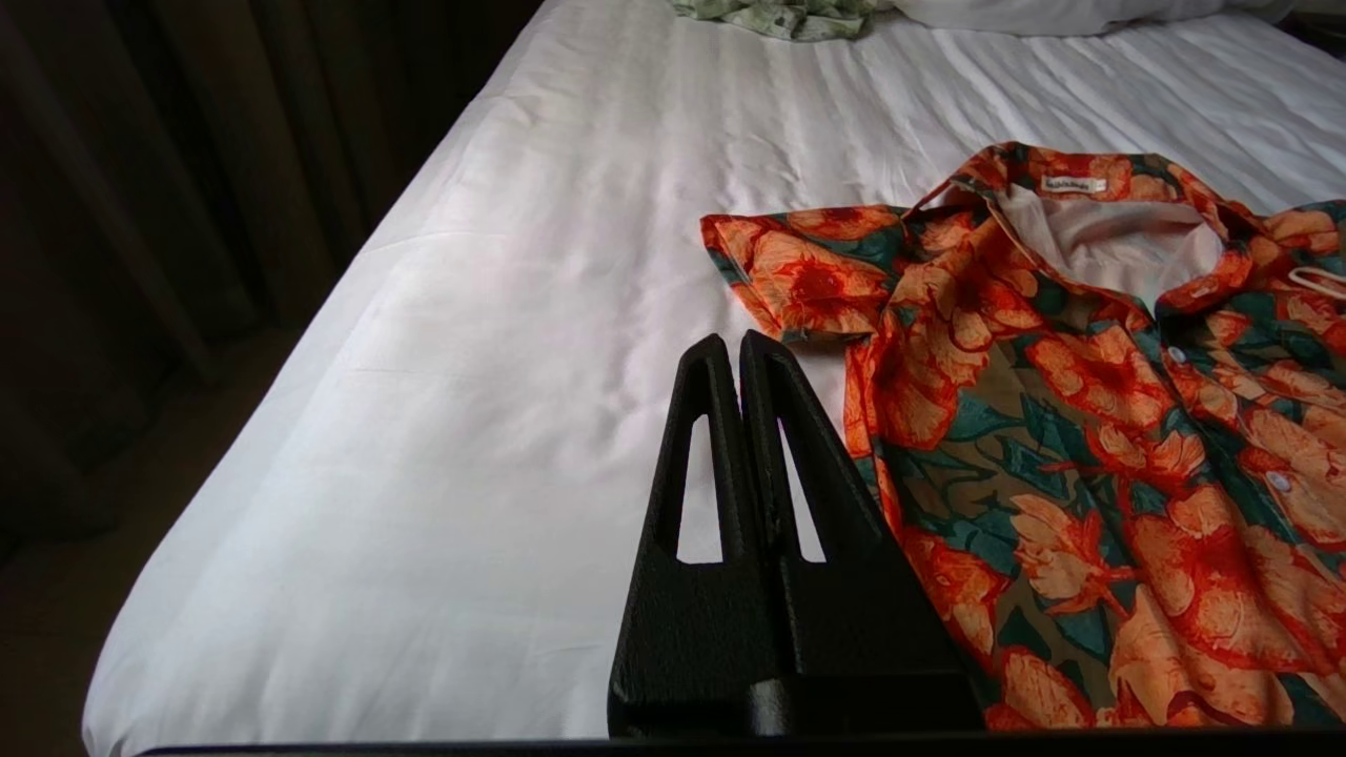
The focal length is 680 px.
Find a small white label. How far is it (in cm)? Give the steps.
Pixel: (1086, 185)
Endpoints: (1042, 185), (1106, 185)
Span in the image = 1106 - 1042 = 64 px
Actual span: about 6.0 cm
Depth = focal length * actual span / span in the image = 680 * 6.0 / 64 = 63.8 cm
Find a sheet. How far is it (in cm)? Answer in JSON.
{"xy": [375, 600], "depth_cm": 26.9}
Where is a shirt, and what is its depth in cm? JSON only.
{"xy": [1096, 429], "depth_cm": 40.1}
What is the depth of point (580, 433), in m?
0.357
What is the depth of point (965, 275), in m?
0.505
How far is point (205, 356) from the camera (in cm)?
117.6
